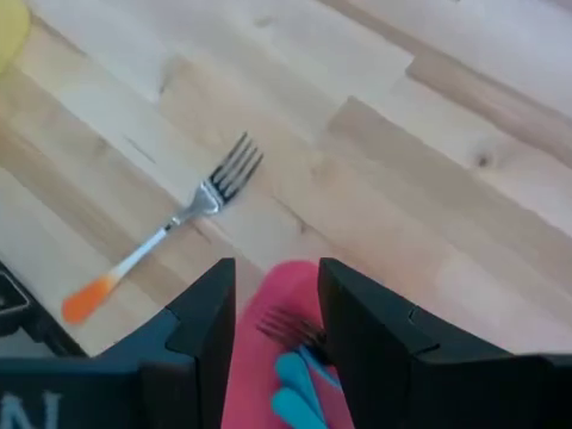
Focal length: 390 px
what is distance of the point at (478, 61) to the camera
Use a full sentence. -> The camera sees the point at (478, 61) at a depth of 26.0 centimetres.
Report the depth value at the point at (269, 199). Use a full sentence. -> As far as I can tell, the point at (269, 199) is 27.7 centimetres from the camera.
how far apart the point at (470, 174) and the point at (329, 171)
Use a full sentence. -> Between the point at (470, 174) and the point at (329, 171), the distance is 8.8 centimetres.
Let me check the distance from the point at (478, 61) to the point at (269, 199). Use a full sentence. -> The estimated distance from the point at (269, 199) to the point at (478, 61) is 16.2 centimetres.
